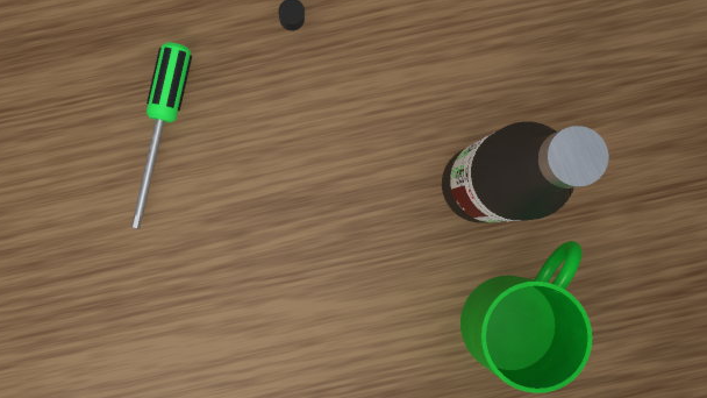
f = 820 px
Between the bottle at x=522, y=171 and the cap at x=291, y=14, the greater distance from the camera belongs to the cap.
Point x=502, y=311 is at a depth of 63.3 centimetres.
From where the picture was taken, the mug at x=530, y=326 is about 63.4 centimetres away.
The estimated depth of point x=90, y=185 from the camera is 62.4 centimetres.
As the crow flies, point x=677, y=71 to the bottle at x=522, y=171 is 26.7 centimetres.
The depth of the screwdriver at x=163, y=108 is 60.6 centimetres.
